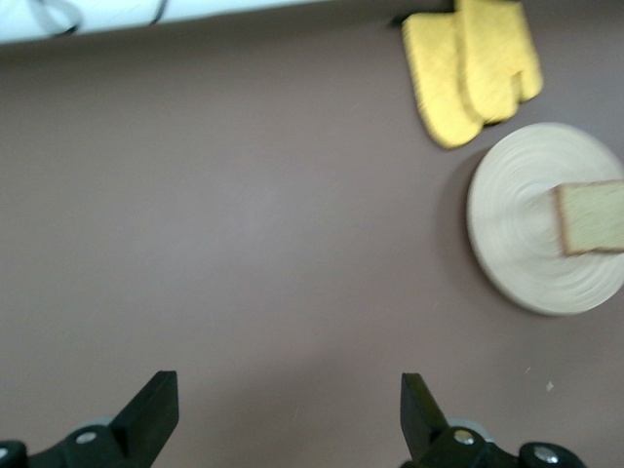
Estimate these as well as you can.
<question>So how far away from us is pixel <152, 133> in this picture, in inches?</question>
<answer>20.7 inches</answer>
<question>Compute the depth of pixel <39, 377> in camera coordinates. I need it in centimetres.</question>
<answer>46.4 centimetres</answer>
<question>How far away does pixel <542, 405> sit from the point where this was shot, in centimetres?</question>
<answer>58.1 centimetres</answer>
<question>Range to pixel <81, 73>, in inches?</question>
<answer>20.3 inches</answer>
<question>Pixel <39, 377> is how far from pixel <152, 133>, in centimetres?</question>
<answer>34.5 centimetres</answer>
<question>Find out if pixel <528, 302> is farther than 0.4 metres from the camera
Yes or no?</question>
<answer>yes</answer>
